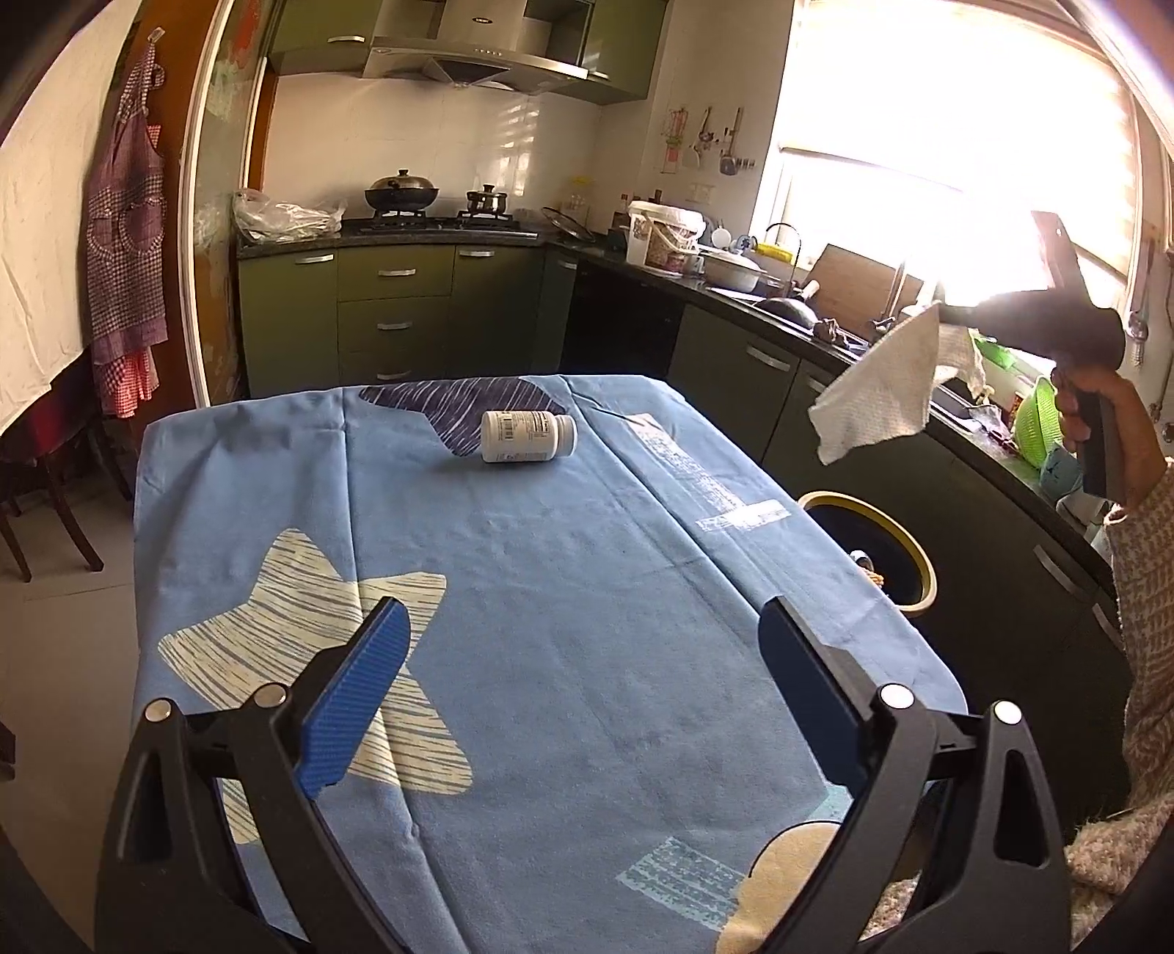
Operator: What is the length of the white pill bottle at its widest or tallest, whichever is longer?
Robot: 9.1 centimetres
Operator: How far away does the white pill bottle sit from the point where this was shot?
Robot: 40.1 centimetres
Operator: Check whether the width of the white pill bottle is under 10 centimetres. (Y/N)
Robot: Y
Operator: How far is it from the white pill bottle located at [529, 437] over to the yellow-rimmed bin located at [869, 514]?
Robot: 51.1 centimetres
